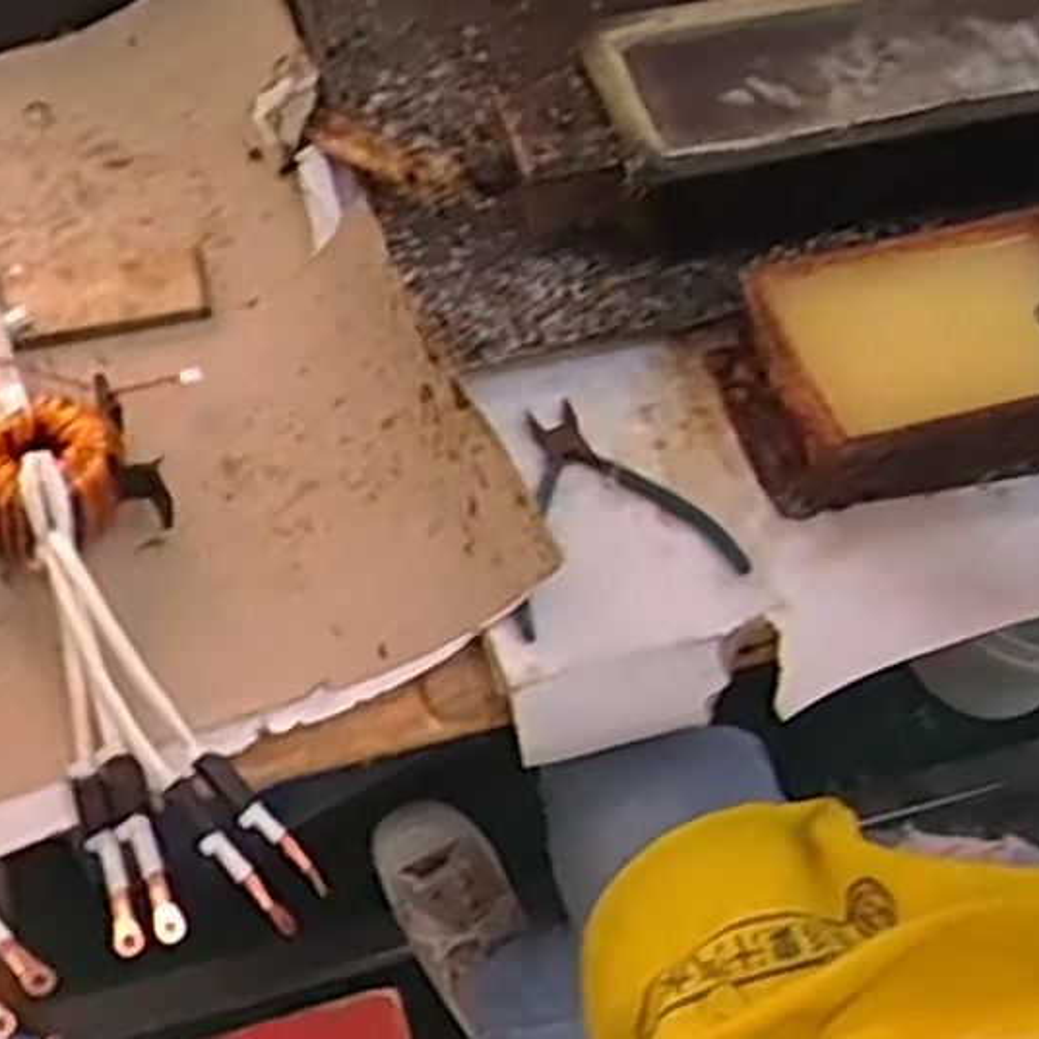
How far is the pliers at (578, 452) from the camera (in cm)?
72.8
